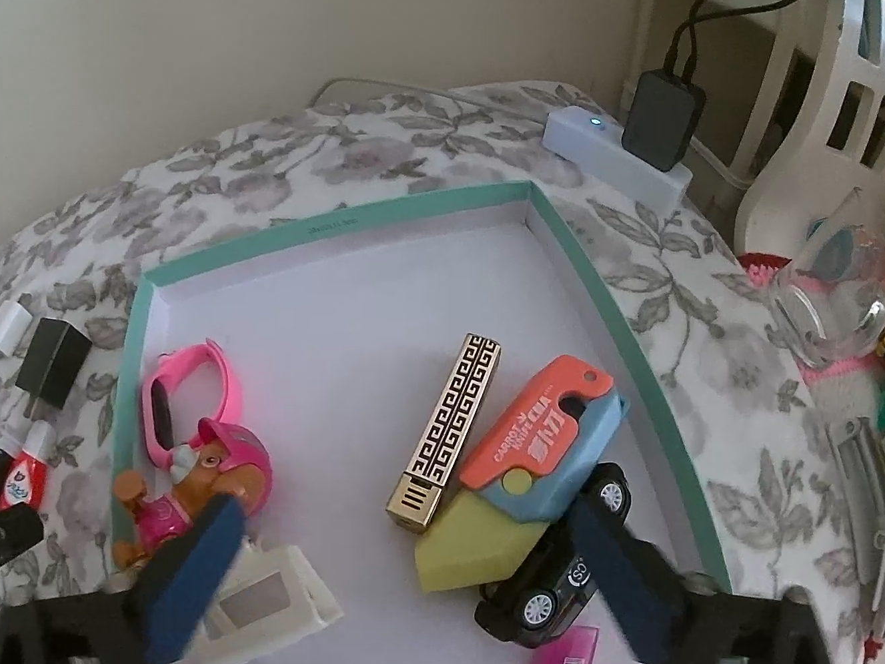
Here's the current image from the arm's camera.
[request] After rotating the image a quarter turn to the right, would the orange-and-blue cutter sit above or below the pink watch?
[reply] Below.
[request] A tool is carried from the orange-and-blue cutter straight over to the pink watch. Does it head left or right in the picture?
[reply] Left.
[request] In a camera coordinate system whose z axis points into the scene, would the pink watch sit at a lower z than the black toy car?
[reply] No.
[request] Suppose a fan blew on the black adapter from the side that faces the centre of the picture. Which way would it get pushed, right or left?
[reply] Right.
